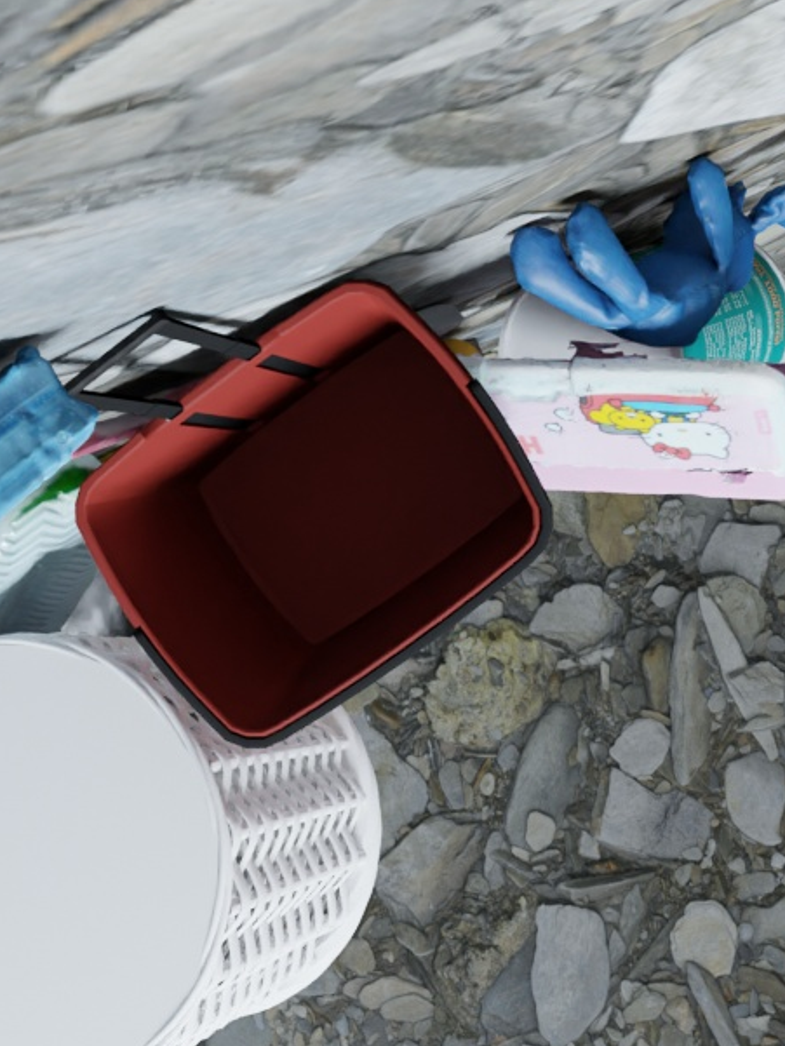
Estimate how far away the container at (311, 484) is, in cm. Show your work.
Edge pixels: (151, 311), (403, 656)
True size: about 14.7 cm
Size in pixels = sqrt((403 - 151)^2 + (656 - 311)^2) = 427 px
Focal length: about 1600 px
Distance = focal length * true size / size in pixels = 1600 * 14.7 / 427 = 55.1 cm
